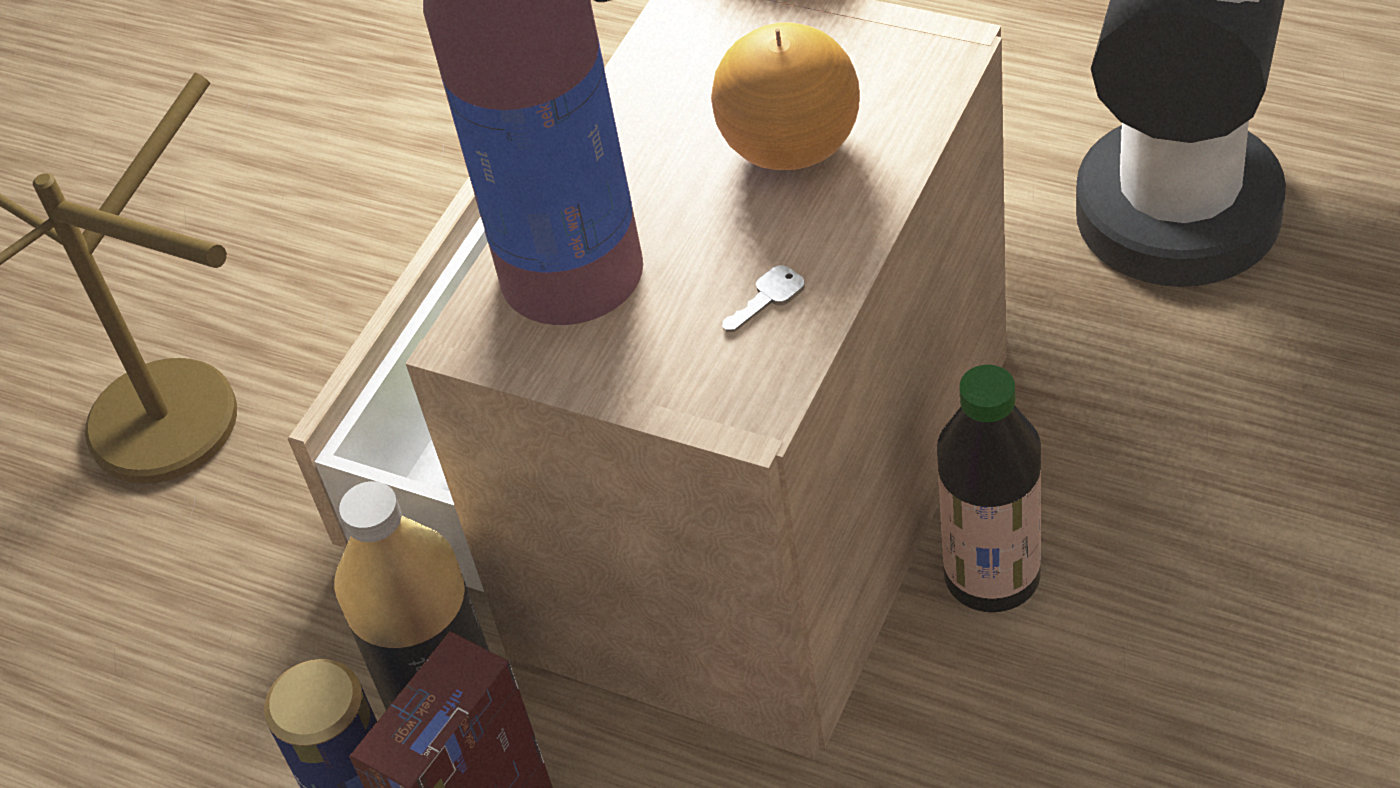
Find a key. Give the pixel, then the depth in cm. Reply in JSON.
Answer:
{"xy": [768, 294], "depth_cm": 109.9}

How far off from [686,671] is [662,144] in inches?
11.69

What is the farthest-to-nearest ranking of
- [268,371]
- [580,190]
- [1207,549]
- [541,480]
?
[268,371]
[1207,549]
[541,480]
[580,190]

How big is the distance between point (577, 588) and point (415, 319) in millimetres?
239

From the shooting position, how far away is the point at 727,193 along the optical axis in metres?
1.15

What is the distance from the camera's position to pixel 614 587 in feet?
3.90

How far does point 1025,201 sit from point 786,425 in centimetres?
51.2

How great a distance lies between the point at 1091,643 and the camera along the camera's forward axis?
1270 millimetres

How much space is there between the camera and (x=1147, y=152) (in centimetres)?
139.2

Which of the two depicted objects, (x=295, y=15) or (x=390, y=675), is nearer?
(x=390, y=675)

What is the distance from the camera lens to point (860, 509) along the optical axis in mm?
1186

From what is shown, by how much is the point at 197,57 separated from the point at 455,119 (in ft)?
2.47

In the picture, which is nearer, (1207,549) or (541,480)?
(541,480)

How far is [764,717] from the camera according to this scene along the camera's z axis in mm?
1230

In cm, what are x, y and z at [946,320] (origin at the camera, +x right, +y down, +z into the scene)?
(14.2, -4.2, 125.1)

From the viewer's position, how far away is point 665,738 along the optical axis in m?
1.26

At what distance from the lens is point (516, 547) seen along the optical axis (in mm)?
1202

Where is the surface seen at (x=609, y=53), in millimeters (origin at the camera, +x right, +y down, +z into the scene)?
(-69, -259, 1652)
